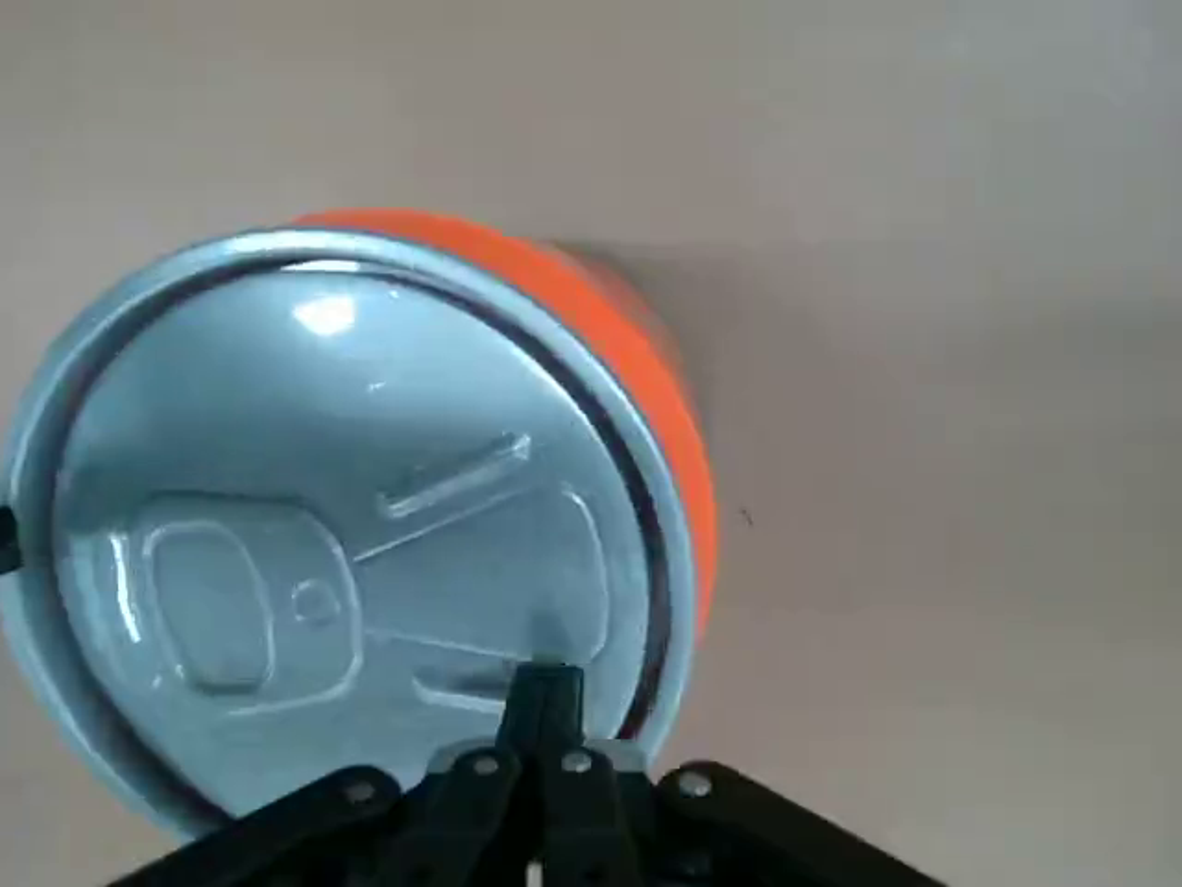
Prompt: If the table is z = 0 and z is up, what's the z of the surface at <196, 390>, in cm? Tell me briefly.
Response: It's 20.5 cm up.

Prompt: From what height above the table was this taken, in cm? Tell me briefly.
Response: It's 34.9 cm up.

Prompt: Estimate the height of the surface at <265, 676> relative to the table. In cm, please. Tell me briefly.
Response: Its height is 20.4 cm.

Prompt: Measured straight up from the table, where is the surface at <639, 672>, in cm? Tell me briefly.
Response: It's 20.4 cm up.

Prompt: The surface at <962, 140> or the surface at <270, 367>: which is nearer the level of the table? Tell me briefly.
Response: The surface at <962, 140> is lower.

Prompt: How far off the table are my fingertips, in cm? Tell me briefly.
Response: The drop is 21.0 cm.

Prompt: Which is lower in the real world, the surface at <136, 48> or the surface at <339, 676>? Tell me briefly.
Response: The surface at <136, 48> is lower.

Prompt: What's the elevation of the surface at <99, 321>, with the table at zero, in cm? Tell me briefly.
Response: It's 20.8 cm up.

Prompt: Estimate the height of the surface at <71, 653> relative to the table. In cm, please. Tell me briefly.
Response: Its height is 20.2 cm.

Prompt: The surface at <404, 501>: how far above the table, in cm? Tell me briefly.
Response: It's 20.5 cm up.

